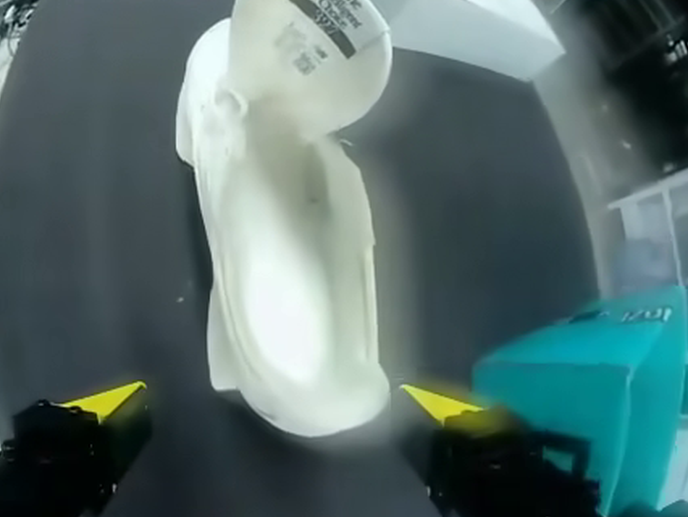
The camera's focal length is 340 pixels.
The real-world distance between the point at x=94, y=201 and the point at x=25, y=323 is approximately 10.5 centimetres.
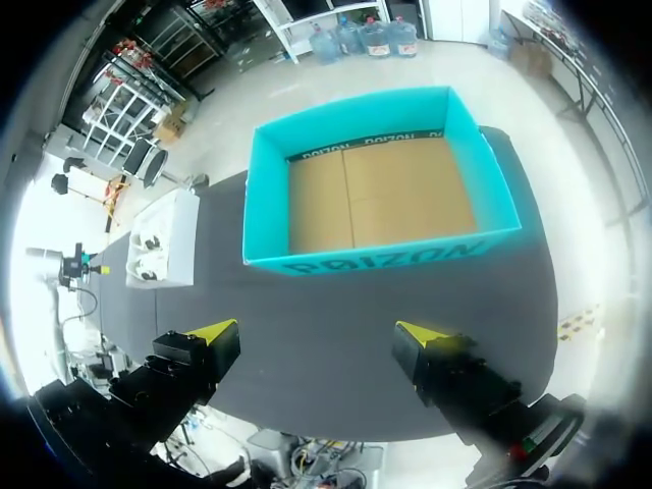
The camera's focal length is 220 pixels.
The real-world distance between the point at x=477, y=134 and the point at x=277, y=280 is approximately 47.9 centimetres.
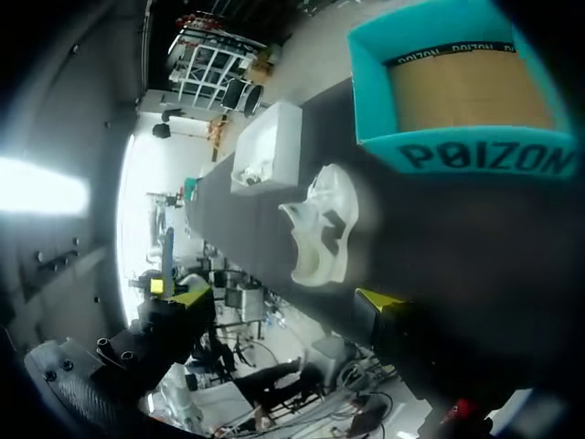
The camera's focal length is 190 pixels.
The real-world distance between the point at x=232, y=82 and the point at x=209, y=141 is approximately 334.4 centimetres.
